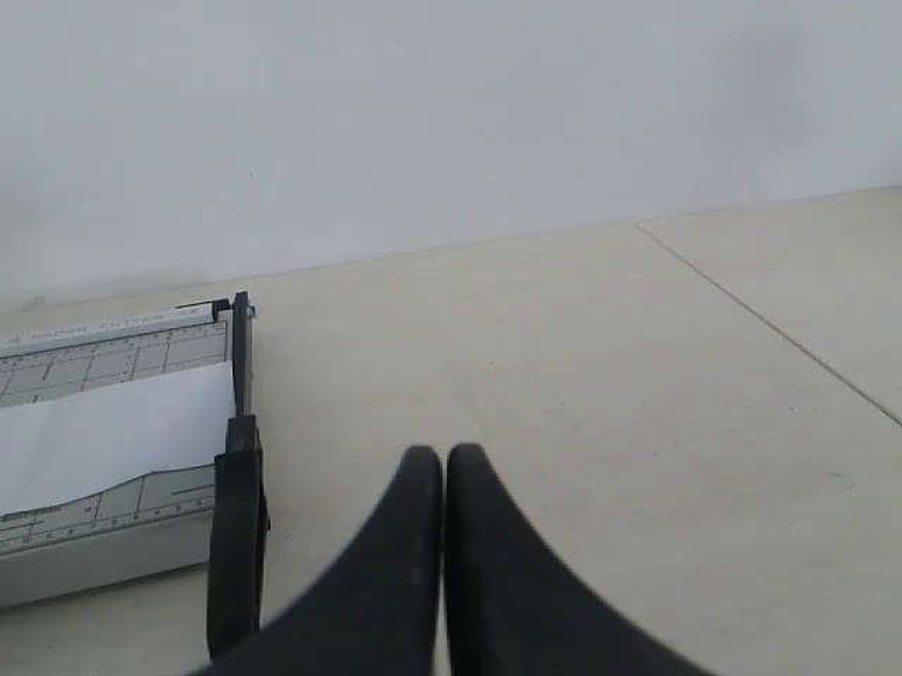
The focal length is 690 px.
The paper seen at <73, 447>, left of the hand or right of it?
Answer: left
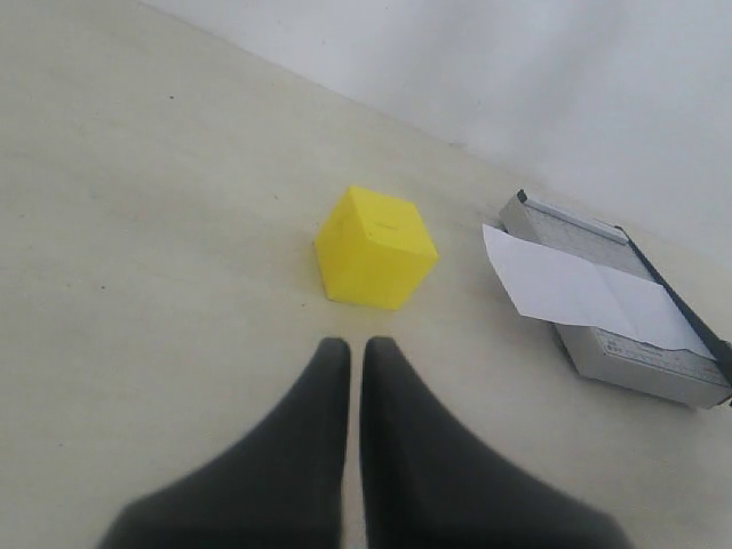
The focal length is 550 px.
The yellow cube, left of the hand or right of it?
Answer: right
